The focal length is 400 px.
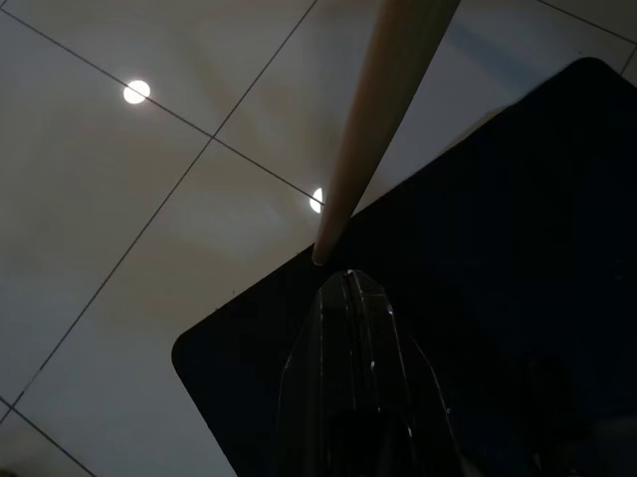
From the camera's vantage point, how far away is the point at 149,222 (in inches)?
29.75

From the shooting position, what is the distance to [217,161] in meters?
0.770

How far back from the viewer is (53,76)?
0.831m

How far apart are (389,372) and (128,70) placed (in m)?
0.930

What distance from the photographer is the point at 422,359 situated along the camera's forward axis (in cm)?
7.9

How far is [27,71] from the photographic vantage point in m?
0.836

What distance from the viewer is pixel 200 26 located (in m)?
0.831

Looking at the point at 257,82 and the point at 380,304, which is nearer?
the point at 380,304

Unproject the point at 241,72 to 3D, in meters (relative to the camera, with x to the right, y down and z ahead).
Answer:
(-0.153, -0.341, 0.807)

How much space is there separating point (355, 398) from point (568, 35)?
1018 millimetres

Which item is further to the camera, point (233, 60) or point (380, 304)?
point (233, 60)

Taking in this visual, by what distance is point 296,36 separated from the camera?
0.817 metres

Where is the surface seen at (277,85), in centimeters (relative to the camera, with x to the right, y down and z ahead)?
(-8.0, -30.9, 79.9)

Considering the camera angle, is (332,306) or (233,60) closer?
(332,306)

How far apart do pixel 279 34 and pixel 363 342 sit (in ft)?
2.853

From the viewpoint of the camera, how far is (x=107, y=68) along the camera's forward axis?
82.6 centimetres

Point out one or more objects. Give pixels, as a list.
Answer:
- wooden table leg [373,119]

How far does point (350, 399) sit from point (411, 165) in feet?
2.343
